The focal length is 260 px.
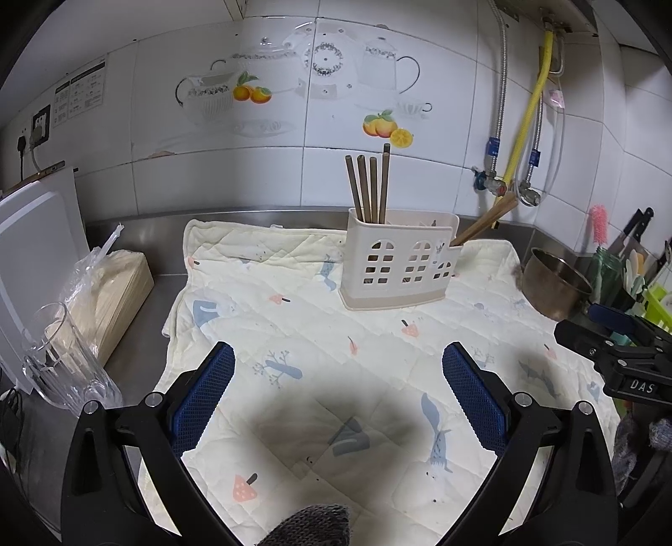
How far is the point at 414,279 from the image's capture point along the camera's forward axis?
0.391 m

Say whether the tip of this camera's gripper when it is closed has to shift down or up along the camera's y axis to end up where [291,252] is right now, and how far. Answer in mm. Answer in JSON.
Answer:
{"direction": "up", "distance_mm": 68}

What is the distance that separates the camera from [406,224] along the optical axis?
1.327 feet

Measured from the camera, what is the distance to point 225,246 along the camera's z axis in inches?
16.22

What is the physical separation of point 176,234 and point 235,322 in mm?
213

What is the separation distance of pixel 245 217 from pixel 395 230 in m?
0.252

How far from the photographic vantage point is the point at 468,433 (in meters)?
0.219

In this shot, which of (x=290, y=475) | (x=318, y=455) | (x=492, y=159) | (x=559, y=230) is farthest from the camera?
(x=559, y=230)

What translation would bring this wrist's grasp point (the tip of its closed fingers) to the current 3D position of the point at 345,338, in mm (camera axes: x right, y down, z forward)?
(10, 56, 212)

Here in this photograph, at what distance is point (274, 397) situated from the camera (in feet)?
0.828

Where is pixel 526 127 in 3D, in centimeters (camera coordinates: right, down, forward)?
(40.3, -31.0, 38.0)

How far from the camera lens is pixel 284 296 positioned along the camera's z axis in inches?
15.92

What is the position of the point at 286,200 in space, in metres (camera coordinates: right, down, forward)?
(-0.094, -0.128, 0.448)

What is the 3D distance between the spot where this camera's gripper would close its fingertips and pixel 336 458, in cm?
15.8

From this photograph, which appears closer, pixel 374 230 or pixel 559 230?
pixel 374 230

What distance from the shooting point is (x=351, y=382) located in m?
0.281

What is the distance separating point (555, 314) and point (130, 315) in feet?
2.565

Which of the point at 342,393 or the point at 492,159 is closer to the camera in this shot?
the point at 342,393

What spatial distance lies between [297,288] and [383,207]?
202 mm

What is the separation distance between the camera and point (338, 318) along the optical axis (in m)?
0.376

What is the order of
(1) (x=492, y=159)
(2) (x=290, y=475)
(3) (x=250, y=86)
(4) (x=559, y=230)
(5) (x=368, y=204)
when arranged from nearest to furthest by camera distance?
(2) (x=290, y=475)
(5) (x=368, y=204)
(3) (x=250, y=86)
(1) (x=492, y=159)
(4) (x=559, y=230)

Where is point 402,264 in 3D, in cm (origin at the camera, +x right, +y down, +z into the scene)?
(9.3, -1.0, 36.9)

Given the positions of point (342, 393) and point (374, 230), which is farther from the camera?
point (374, 230)

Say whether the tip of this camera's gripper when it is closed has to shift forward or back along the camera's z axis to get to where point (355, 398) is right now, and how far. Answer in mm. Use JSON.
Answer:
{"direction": "forward", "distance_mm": 132}

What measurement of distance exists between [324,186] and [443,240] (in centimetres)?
22.7

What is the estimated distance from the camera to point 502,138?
44.4 cm

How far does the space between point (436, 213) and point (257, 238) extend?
1.000 ft
